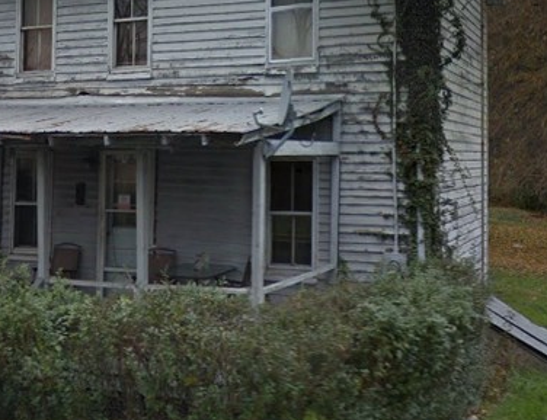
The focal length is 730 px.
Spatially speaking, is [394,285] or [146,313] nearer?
[146,313]

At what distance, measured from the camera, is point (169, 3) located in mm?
10395

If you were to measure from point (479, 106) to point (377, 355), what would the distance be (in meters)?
9.53

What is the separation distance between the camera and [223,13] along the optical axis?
10167 millimetres

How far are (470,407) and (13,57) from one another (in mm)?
8453

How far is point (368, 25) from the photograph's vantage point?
31.6 ft

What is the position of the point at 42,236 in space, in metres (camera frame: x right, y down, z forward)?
(-2.84, 0.32, 8.80)

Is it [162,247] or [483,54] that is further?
[483,54]

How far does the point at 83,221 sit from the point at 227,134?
4.58 metres

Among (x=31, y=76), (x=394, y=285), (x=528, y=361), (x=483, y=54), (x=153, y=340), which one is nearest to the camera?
(x=153, y=340)

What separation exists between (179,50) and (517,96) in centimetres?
1219

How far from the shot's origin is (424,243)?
9.79 metres

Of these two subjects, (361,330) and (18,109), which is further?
(18,109)

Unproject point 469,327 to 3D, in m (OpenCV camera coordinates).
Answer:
(1.50, 0.90, 5.94)

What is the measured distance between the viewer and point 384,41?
9596mm

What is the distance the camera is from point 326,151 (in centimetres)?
944

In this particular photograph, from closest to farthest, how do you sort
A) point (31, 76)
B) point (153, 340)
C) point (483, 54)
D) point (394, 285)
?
point (153, 340) < point (394, 285) < point (31, 76) < point (483, 54)

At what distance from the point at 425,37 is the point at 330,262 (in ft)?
10.4

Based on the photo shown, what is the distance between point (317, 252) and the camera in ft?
32.7

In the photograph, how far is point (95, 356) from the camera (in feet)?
14.2

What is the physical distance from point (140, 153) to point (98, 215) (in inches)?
98.7

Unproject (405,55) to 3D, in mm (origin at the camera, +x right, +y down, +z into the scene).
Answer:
(1675, -1995, 9549)

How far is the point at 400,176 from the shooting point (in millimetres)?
9673
